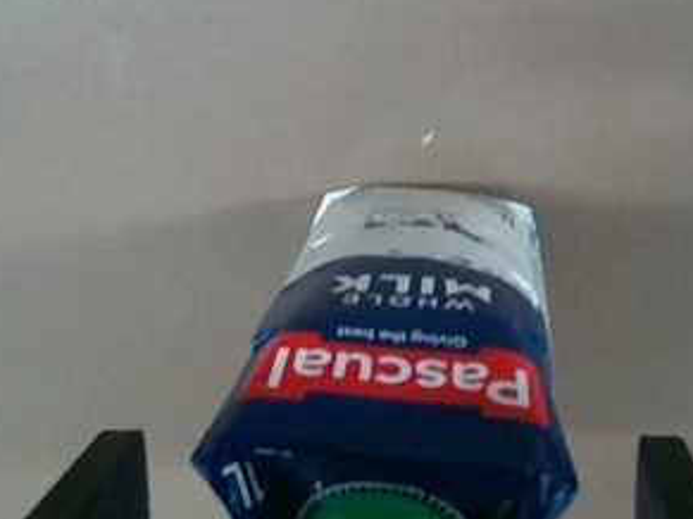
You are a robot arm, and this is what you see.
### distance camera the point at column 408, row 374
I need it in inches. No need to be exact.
7

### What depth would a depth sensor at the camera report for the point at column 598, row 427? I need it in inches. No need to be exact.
14

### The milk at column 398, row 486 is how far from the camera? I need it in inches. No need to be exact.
6

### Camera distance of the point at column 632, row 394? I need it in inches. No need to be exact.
14

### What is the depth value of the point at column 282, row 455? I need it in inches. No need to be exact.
6

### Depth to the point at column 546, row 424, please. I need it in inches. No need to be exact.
7

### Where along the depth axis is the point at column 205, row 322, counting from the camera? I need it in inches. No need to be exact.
14

